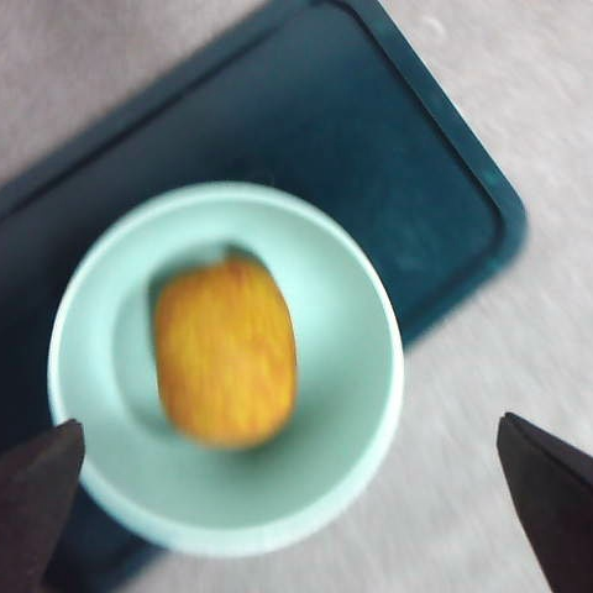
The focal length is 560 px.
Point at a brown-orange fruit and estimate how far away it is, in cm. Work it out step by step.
Position in the image: (225, 350)
Edge pixels: (217, 263), (234, 447)
Size in the image = sqrt((234 - 217)^2 + (447 - 263)^2) = 185 px
Actual size ≈ 7.1 cm
Depth = focal length * actual size / size in the image = 560 * 7.1 / 185 = 21.5 cm
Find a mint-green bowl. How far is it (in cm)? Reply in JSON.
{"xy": [373, 409], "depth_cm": 21.3}
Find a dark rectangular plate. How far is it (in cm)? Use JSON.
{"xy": [383, 162], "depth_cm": 26.6}
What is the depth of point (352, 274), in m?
0.217
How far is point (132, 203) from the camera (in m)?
0.251
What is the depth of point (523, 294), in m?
0.274
